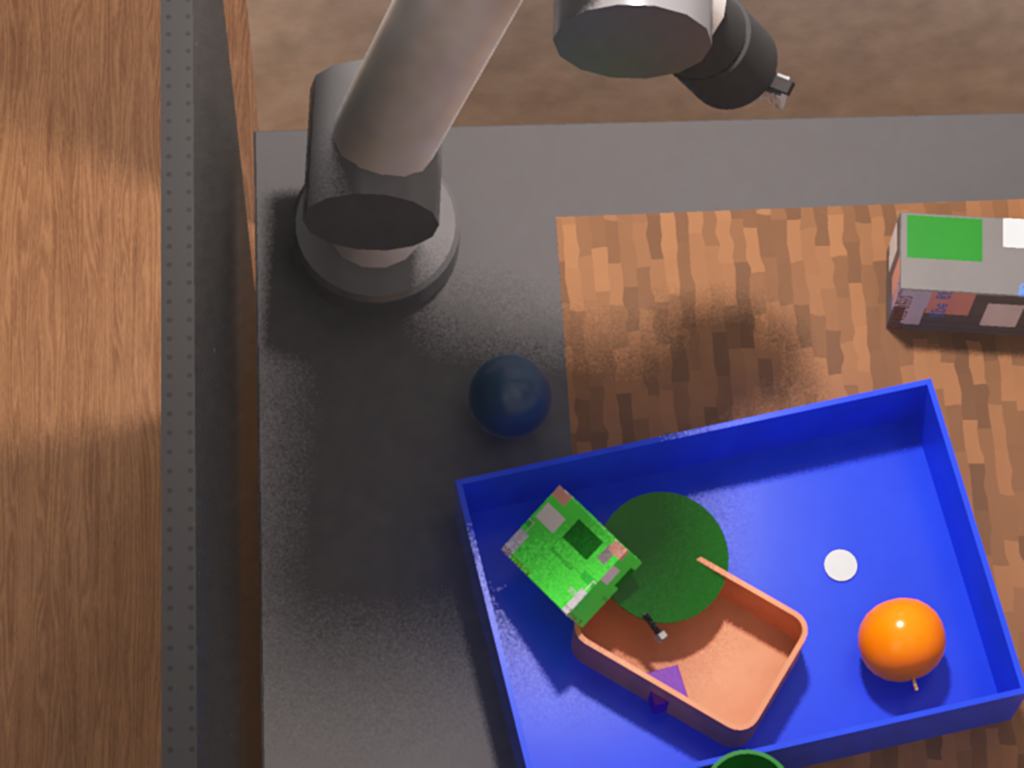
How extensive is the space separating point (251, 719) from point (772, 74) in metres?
0.722

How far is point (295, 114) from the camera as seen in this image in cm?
304.3

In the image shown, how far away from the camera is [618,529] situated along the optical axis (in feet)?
8.012

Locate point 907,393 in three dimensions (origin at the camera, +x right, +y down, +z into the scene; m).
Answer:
(0.308, 0.007, 2.489)

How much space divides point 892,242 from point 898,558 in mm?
259

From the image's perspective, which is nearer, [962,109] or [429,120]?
[429,120]

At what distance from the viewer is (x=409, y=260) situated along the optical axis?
255.0 cm

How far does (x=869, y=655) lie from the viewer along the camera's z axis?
2426 mm

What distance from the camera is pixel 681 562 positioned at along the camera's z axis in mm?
2442

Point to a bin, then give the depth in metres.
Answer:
(708, 655), 2.465 metres

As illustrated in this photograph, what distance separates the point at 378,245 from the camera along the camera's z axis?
246.6 centimetres

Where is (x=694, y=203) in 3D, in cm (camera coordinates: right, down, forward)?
(15.0, -14.8, 261.5)

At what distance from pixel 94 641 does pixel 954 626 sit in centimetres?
98.4

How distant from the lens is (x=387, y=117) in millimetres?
2308

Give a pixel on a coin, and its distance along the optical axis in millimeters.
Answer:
(840, 565), 2497 millimeters

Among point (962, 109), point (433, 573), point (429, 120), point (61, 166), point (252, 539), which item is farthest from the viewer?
point (61, 166)

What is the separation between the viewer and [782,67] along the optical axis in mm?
2995

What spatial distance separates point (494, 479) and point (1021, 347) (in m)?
0.456

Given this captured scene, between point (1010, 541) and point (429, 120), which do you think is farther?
point (1010, 541)
